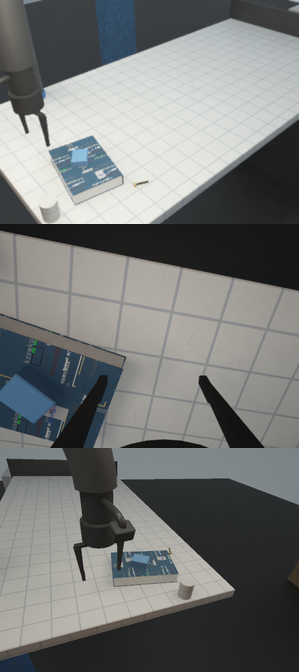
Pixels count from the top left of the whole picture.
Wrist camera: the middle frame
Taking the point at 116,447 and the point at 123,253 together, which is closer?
the point at 116,447

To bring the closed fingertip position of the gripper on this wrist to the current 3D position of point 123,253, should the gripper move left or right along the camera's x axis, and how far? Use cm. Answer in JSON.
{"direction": "left", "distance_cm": 13.8}

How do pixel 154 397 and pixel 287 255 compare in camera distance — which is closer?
pixel 154 397

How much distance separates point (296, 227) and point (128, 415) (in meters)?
1.21

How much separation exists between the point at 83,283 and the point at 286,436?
1.123 feet

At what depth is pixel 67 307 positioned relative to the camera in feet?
0.68

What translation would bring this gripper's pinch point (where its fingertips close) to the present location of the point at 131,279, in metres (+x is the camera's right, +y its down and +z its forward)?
(-0.022, -0.100, 0.026)

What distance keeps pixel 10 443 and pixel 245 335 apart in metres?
0.35

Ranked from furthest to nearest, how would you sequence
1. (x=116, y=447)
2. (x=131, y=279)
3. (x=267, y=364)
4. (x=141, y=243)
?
(x=141, y=243), (x=116, y=447), (x=267, y=364), (x=131, y=279)

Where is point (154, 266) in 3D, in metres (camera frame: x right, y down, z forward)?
(0.005, -0.072, 0.194)

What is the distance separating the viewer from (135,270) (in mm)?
195

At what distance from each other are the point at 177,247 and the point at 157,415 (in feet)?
2.99

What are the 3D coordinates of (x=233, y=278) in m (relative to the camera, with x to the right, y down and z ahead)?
(0.090, -0.061, 0.199)

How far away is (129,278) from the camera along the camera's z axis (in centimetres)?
19.7

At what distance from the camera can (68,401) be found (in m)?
0.21

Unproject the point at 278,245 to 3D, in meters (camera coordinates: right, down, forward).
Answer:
(0.664, -0.467, 0.956)

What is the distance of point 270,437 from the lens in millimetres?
269

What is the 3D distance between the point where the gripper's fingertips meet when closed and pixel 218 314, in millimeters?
106

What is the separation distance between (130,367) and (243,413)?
0.17 metres

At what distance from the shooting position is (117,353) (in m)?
0.23

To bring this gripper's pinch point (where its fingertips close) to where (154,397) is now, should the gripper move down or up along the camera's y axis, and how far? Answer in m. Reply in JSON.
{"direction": "down", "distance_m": 0.042}

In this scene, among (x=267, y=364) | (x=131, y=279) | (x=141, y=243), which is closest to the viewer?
(x=131, y=279)

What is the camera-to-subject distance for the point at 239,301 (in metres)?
0.21

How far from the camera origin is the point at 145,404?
249mm

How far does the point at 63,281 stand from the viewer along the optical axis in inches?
7.80

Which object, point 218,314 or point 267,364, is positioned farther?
point 267,364

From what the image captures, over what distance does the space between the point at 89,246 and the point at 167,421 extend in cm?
96.2
